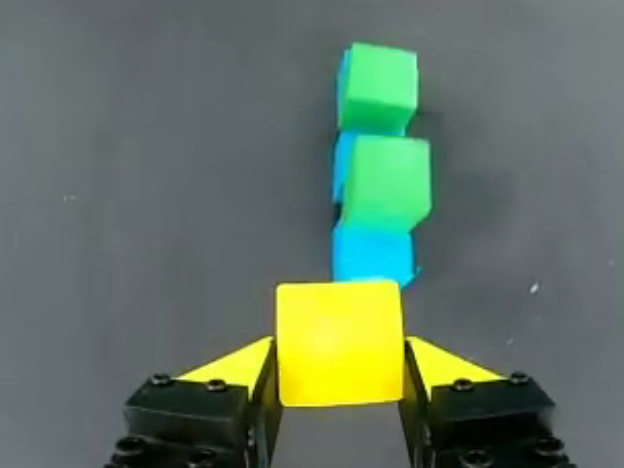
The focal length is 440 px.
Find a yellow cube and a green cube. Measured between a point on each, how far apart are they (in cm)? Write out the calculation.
Yellow cube: pixel (335, 329), depth: about 9.9 cm
Green cube: pixel (386, 191), depth: about 16.2 cm
Offset across the image: about 3.6 cm
Depth offset = 16.2 - 9.9 = 6.3 cm
Distance = sqrt(offset across the image^2 + depth offset^2) = sqrt(3.6^2 + 6.3^2) = 7.3 cm
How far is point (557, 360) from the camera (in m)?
0.21
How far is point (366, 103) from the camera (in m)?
0.18
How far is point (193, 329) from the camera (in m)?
0.18
